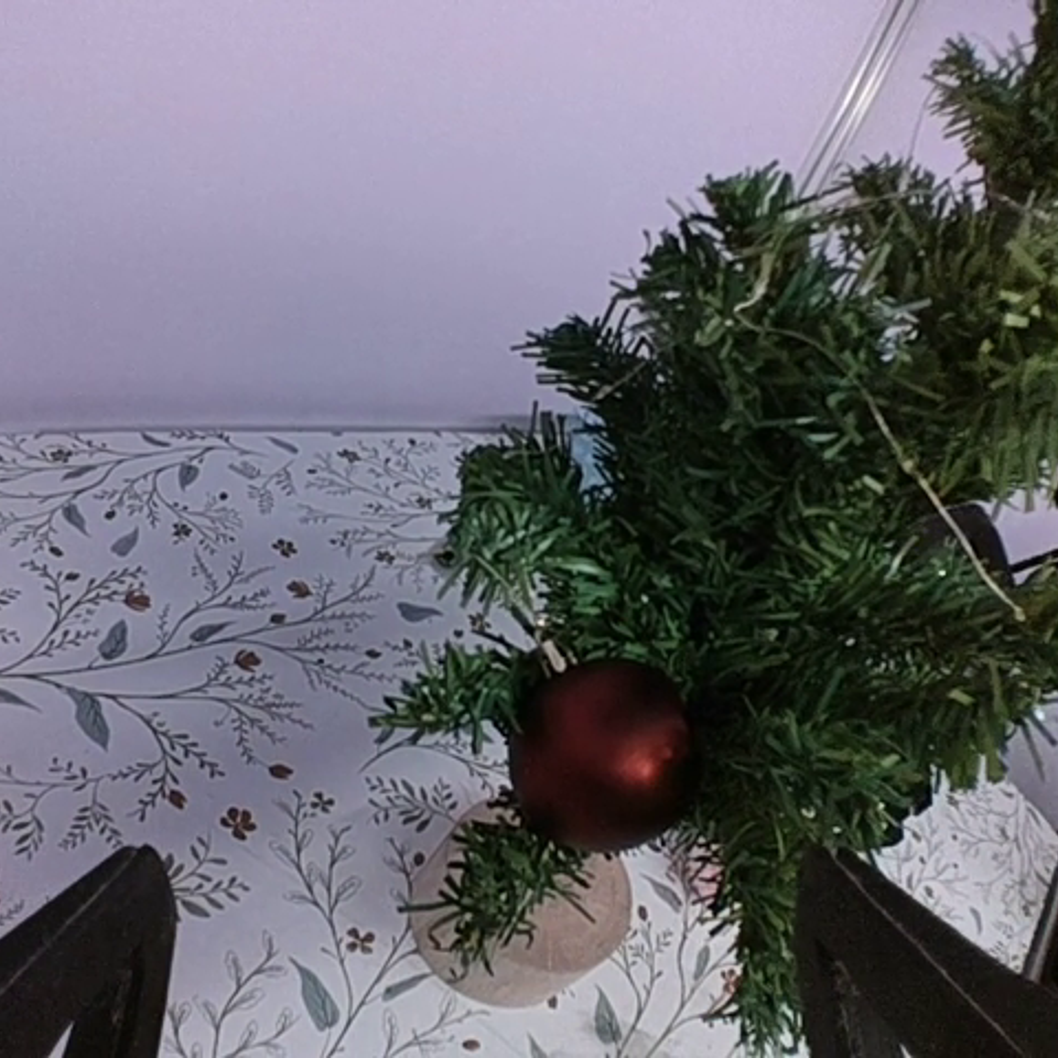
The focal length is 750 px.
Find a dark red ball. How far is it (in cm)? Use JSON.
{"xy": [602, 759], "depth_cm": 15.8}
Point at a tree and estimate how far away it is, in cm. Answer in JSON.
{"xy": [895, 347], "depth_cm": 13.4}
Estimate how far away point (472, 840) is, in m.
0.169
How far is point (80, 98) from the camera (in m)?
0.370
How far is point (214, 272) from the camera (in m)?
0.512
